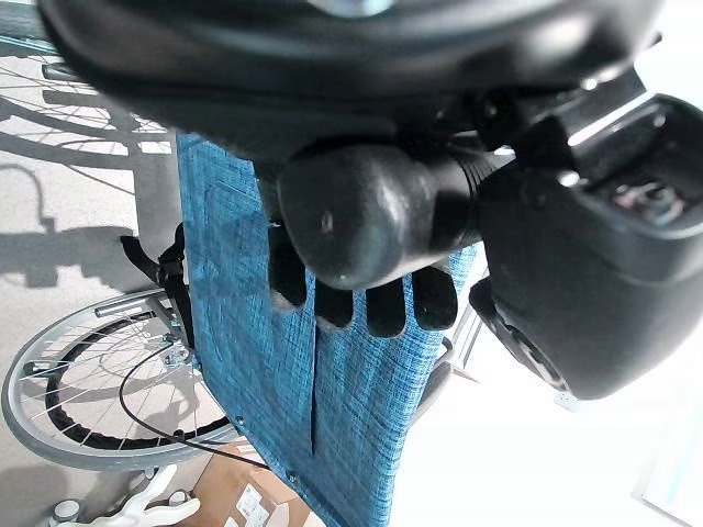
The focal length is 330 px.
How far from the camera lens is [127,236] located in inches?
33.41

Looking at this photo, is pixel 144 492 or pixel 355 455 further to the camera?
pixel 144 492

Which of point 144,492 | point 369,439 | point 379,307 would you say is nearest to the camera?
point 379,307

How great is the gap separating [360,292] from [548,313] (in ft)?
0.604

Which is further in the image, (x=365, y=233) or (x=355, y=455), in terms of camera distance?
(x=355, y=455)

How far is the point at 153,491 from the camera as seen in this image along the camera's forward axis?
106.9 cm

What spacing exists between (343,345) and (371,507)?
0.143 meters

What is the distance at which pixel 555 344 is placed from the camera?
6.2cm

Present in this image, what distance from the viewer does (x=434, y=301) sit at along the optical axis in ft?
0.468

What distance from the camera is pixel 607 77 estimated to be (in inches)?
1.81

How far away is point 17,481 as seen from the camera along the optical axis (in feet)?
2.750

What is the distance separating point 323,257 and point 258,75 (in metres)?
0.031

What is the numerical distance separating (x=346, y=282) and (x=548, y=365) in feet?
0.143

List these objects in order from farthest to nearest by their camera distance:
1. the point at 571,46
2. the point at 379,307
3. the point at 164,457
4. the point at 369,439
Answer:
the point at 164,457
the point at 369,439
the point at 379,307
the point at 571,46

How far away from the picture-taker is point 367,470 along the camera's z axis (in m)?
0.274

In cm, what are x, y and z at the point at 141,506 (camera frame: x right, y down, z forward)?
(-72.2, 73.4, 105.0)

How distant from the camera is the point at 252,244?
328mm

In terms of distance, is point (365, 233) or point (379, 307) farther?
point (379, 307)

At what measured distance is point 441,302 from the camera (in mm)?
142

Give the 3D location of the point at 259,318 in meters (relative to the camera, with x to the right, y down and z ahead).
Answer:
(-0.114, 0.045, 0.352)

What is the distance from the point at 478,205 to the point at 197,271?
0.439m

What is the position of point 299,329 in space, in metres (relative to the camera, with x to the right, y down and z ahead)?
(-0.063, 0.050, 0.306)

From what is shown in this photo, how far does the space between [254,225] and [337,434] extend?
0.206 m
